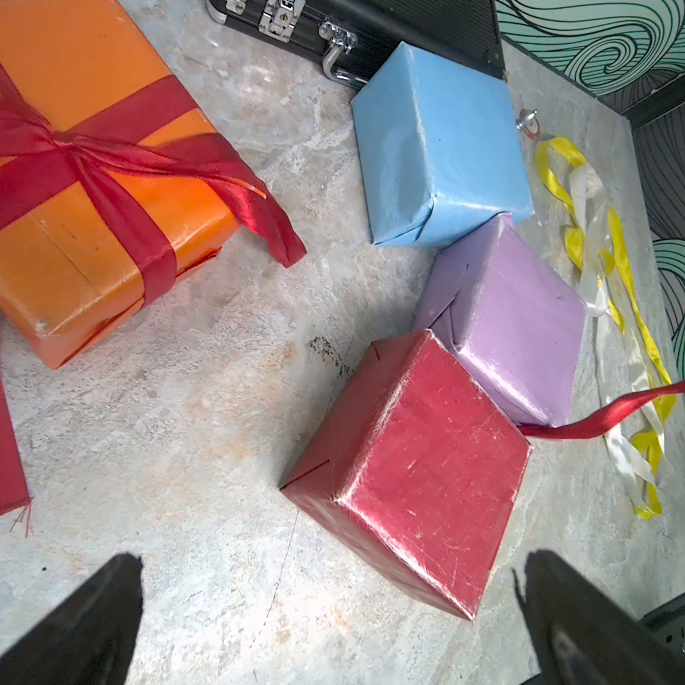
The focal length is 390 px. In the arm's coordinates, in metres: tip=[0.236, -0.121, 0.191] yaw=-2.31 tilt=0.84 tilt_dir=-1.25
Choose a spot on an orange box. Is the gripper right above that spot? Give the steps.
Orange box: pixel (71, 41)
Going straight down, the gripper lands at: (195, 489)
Gap right in the picture ≈ -0.089 m
Gap up in the picture ≈ 0.207 m
Picture right, in the arm's axes = (cos(yaw), sin(yaw)) = (cos(-2.31), sin(-2.31)) = (-0.674, -0.739)
Picture up, in the arm's axes = (-sin(yaw), cos(yaw)) = (0.739, -0.674)
Move = gap right × picture right + gap up × picture up = -0.089 × (-0.674, -0.739) + 0.207 × (0.739, -0.674) = (0.213, -0.074) m
Goal = tip + move = (0.236, -0.121) + (0.213, -0.074) = (0.449, -0.195) m
Length of the move = √(0.213² + (-0.074)²) = 0.225 m
Lined up (within 0.02 m)? 0.225 ≥ 0.02, so no
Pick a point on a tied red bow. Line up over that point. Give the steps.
Tied red bow: pixel (65, 146)
Going straight down, the gripper lands at: (195, 489)
Gap right in the picture ≈ -0.083 m
Gap up in the picture ≈ 0.149 m
Picture right, in the arm's axes = (cos(yaw), sin(yaw)) = (cos(-2.31), sin(-2.31)) = (-0.674, -0.739)
Picture up, in the arm's axes = (-sin(yaw), cos(yaw)) = (0.739, -0.674)
Move = gap right × picture right + gap up × picture up = -0.083 × (-0.674, -0.739) + 0.149 × (0.739, -0.674) = (0.166, -0.039) m
Goal = tip + move = (0.236, -0.121) + (0.166, -0.039) = (0.402, -0.160) m
Length of the move = √(0.166² + (-0.039)²) = 0.171 m
Lined up before the move (within 0.02 m)? 0.171 ≥ 0.02, so no
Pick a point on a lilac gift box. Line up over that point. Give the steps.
Lilac gift box: pixel (506, 326)
Going straight down, the gripper lands at: (195, 489)
Gap right in the picture ≈ 0.215 m
Gap up in the picture ≈ 0.112 m
Picture right, in the arm's axes = (cos(yaw), sin(yaw)) = (cos(-2.31), sin(-2.31)) = (-0.674, -0.739)
Picture up, in the arm's axes = (-sin(yaw), cos(yaw)) = (0.739, -0.674)
Move = gap right × picture right + gap up × picture up = 0.215 × (-0.674, -0.739) + 0.112 × (0.739, -0.674) = (-0.062, -0.234) m
Goal = tip + move = (0.236, -0.121) + (-0.062, -0.234) = (0.174, -0.355) m
Length of the move = √((-0.062)² + (-0.234)²) = 0.242 m
Lined up before the move (within 0.02 m)? 0.242 ≥ 0.02, so no
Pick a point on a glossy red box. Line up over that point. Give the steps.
Glossy red box: pixel (411, 471)
Going straight down, the gripper lands at: (195, 489)
Gap right in the picture ≈ 0.117 m
Gap up in the picture ≈ 0.011 m
Picture right, in the arm's axes = (cos(yaw), sin(yaw)) = (cos(-2.31), sin(-2.31)) = (-0.674, -0.739)
Picture up, in the arm's axes = (-sin(yaw), cos(yaw)) = (0.739, -0.674)
Move = gap right × picture right + gap up × picture up = 0.117 × (-0.674, -0.739) + 0.011 × (0.739, -0.674) = (-0.071, -0.094) m
Goal = tip + move = (0.236, -0.121) + (-0.071, -0.094) = (0.165, -0.215) m
Length of the move = √((-0.071)² + (-0.094)²) = 0.118 m
Lined up before the move (within 0.02 m)? 0.118 ≥ 0.02, so no
